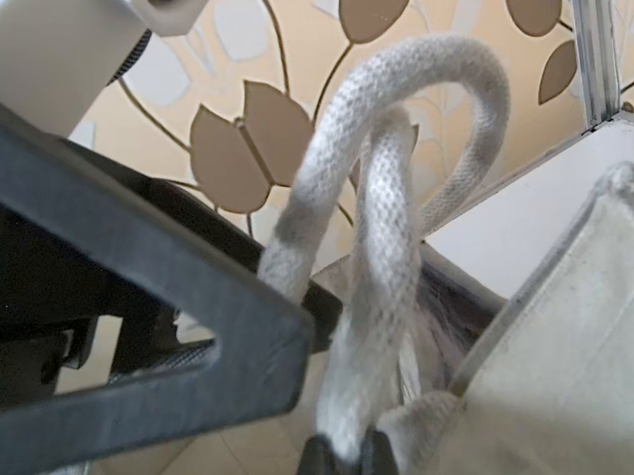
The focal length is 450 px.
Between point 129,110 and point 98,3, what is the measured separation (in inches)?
15.77

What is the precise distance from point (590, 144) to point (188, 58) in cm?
50.6

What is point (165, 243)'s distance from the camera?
72 mm

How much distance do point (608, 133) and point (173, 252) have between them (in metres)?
0.65

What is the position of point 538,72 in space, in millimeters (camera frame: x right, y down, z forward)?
(311, -217, 600)

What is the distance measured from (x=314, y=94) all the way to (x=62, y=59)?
0.43m

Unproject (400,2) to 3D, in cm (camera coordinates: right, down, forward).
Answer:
(10.0, -26.0, 51.0)

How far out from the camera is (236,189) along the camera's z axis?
1.855 ft

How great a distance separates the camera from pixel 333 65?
525mm

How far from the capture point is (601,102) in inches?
24.17

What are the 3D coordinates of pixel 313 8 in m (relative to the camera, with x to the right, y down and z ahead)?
(-0.002, -0.240, 0.490)

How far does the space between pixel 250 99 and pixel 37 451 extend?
482 mm

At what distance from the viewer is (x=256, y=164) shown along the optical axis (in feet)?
1.83

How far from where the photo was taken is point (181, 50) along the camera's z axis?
0.48m

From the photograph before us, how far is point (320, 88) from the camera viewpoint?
53.4 cm

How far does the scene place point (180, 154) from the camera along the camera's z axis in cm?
52.9

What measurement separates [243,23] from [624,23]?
1.571 ft

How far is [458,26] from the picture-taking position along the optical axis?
0.54 m
